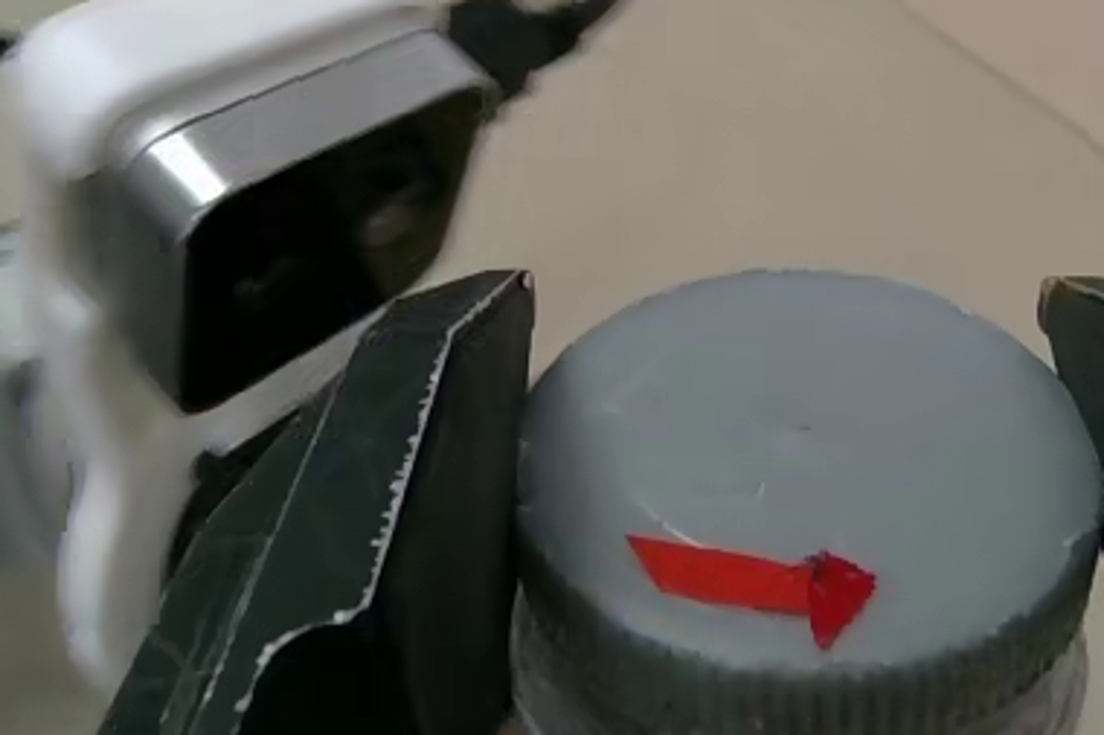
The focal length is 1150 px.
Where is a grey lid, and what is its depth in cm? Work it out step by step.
Pixel: (785, 416)
Endpoints: (521, 515), (1099, 515)
Apparent size = 1099 − 521 = 578 px
Actual size ≈ 4.1 cm
Distance = focal length × actual size ÷ apparent size = 1150 × 4.1 ÷ 578 = 8.2 cm
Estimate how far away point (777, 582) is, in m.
0.074
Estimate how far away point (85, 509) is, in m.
0.135
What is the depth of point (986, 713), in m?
0.075
